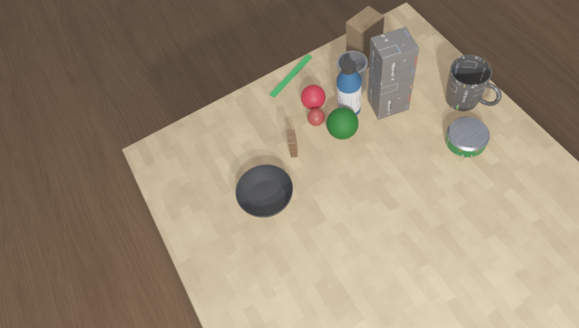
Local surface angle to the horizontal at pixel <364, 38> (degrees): 90
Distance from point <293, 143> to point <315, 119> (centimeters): 9.0
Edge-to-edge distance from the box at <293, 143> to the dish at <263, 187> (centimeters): 4.8
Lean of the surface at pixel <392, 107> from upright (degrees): 0
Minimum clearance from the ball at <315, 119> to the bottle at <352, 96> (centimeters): 3.6
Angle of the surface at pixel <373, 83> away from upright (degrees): 0
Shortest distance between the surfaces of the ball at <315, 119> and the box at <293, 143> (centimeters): 5.0
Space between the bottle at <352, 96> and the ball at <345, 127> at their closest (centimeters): 0.5
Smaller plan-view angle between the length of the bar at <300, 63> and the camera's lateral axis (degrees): 51
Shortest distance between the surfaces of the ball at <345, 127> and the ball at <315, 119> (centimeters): 1.3
